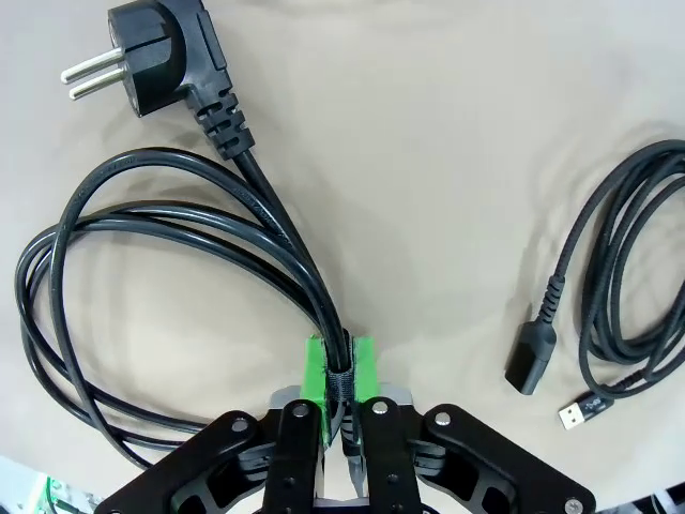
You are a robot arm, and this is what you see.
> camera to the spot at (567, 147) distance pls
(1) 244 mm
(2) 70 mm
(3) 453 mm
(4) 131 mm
4
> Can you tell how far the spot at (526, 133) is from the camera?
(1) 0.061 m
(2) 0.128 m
2
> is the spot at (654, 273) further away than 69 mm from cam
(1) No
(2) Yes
2
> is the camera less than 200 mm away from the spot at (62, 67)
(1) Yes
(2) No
1
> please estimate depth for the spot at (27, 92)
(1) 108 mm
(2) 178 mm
1
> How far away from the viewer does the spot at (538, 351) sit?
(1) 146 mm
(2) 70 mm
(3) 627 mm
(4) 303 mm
1
